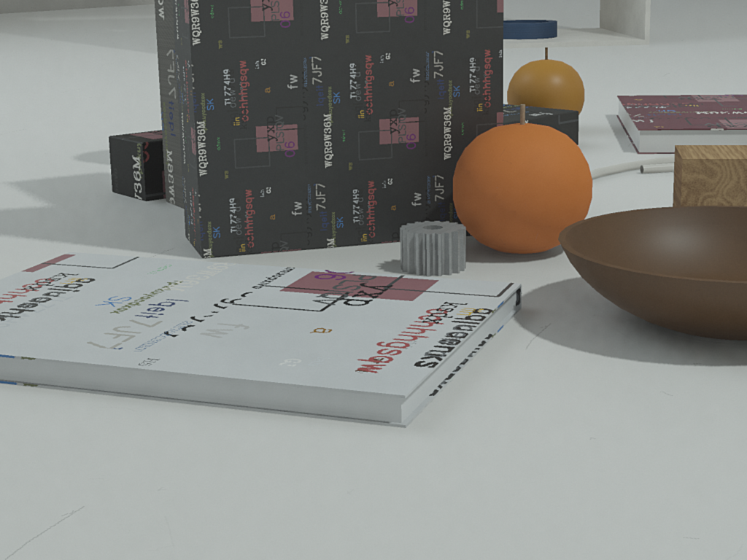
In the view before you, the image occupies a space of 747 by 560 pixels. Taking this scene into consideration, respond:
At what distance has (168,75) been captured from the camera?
827 millimetres

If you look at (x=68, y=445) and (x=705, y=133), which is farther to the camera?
(x=705, y=133)

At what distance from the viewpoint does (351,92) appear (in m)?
0.706

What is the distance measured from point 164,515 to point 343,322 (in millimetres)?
166

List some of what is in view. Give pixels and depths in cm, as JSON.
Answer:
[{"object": "book", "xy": [246, 334], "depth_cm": 52.6}]

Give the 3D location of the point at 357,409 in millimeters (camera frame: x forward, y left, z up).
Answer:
(461, 6, -44)

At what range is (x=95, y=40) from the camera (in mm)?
2341

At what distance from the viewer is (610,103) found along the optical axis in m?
1.321

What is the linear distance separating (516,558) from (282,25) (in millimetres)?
397

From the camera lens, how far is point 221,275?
620mm

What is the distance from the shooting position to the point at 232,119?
691mm

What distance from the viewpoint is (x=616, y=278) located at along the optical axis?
1.734 feet

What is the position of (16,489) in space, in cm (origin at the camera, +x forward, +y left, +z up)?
(41.0, 10.9, -6.4)

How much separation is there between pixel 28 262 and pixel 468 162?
235 millimetres

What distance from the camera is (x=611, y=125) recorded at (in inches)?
45.85

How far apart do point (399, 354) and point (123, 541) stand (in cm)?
15.4

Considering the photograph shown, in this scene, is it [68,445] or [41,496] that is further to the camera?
[68,445]

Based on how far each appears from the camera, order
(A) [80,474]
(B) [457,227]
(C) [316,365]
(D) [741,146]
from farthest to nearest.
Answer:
(D) [741,146], (B) [457,227], (C) [316,365], (A) [80,474]
